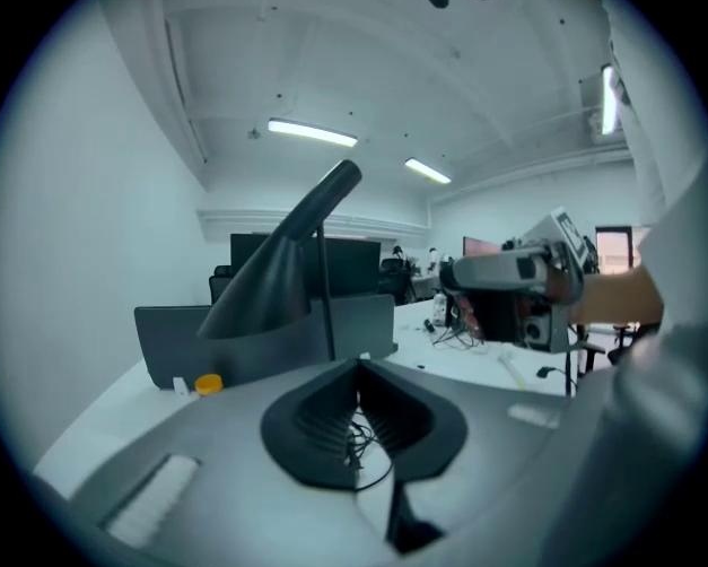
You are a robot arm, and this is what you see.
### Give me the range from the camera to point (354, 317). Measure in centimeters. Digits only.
55.1

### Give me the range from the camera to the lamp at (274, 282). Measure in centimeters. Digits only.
17.9

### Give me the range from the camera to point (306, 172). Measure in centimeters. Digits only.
299.8

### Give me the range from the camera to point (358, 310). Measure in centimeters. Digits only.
55.5

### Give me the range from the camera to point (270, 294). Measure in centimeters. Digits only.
17.3

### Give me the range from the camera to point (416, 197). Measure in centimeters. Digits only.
421.6

